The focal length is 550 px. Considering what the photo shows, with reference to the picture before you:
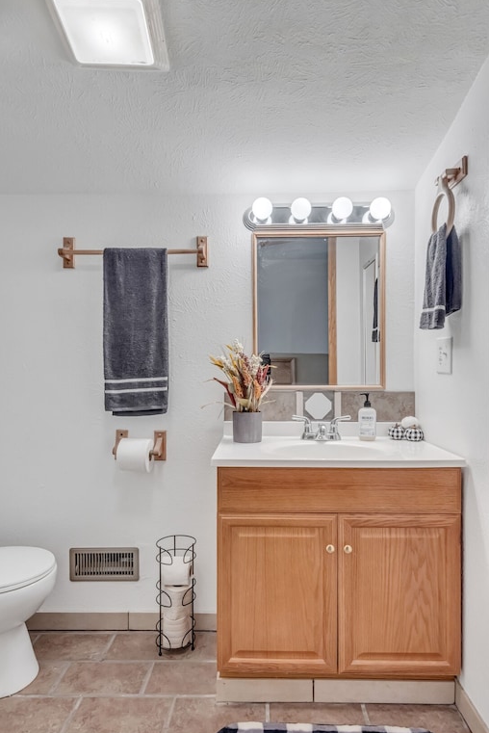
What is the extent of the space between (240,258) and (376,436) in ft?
3.50

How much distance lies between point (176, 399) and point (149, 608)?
1006 mm

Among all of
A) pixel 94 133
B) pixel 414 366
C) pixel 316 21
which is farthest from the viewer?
pixel 414 366

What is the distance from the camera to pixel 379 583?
193cm

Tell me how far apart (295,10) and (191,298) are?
56.6 inches

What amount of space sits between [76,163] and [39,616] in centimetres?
209

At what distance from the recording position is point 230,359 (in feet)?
8.04

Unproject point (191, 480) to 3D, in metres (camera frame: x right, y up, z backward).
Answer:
(-0.26, -0.55, -2.64)

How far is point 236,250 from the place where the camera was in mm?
2633

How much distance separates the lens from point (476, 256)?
1.76 meters

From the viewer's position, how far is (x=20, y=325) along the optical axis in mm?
2671

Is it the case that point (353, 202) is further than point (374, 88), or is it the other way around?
point (353, 202)

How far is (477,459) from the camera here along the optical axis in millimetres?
1780

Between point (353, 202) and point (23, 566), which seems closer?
point (23, 566)

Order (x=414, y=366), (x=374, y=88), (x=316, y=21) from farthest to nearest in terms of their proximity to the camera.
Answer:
1. (x=414, y=366)
2. (x=374, y=88)
3. (x=316, y=21)

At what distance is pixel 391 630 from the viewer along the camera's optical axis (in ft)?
6.32

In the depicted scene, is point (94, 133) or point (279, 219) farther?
point (279, 219)

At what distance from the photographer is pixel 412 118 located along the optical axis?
193 centimetres

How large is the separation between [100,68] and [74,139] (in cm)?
57

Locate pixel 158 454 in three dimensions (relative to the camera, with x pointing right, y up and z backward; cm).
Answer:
(-41, -41, -259)

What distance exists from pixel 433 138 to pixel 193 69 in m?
0.96

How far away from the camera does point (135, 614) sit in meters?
2.61

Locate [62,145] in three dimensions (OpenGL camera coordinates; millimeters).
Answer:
(-709, 858, -2166)
